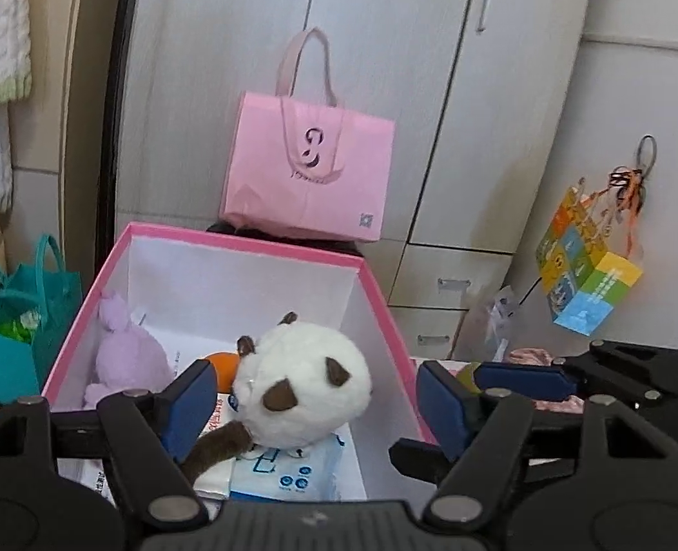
Kindly provide the distance between pixel 141,73 and pixel 171,495. Use centimeters.
98.7 centimeters.

Kindly provide the distance between pixel 48,182 and pixel 279,130. Use centimeters.
61.4 centimeters.

Kindly provide the distance between pixel 246,63 and pixel 418,318. Use centimeters.
81.7 centimeters.

Depth estimate for pixel 279,130, please. Use centimeters.
90.8 centimeters.

What depth would a depth sensor at the camera report for pixel 418,318 (centimeters)?
134.3 centimeters.

Which of pixel 48,182 and pixel 171,495 is the camera farther from?
Pixel 48,182.

